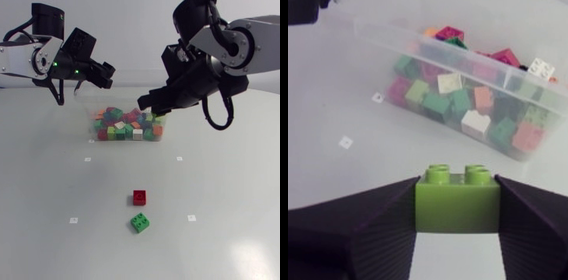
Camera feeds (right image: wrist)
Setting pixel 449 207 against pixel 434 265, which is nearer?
pixel 449 207

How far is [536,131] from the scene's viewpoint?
23.7 centimetres

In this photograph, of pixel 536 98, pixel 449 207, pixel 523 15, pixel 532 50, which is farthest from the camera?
pixel 532 50

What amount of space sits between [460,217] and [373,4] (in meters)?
0.29

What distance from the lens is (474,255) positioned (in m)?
0.28

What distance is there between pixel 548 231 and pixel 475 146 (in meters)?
0.30

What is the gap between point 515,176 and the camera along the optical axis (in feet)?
1.04

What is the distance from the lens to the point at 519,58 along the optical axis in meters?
0.36

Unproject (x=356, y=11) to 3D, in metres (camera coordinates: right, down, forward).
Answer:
(-0.088, -0.148, 0.282)

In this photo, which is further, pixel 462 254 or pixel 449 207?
pixel 462 254

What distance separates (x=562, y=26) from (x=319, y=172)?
376 mm

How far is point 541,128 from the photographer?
0.746ft

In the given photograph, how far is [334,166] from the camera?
0.35m

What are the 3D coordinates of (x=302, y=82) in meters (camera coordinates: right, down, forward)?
(-0.228, -0.098, 0.439)

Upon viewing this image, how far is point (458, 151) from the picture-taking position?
0.34m

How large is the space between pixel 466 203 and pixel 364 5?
281mm

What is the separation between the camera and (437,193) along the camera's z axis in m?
0.10

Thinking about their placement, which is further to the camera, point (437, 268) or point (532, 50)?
point (532, 50)

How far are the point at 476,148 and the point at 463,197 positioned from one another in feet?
0.82

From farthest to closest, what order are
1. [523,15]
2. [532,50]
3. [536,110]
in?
[532,50], [523,15], [536,110]

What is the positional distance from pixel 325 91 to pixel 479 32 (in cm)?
26.5

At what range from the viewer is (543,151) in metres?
0.32

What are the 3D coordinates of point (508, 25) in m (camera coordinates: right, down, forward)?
(0.107, -0.155, 0.328)
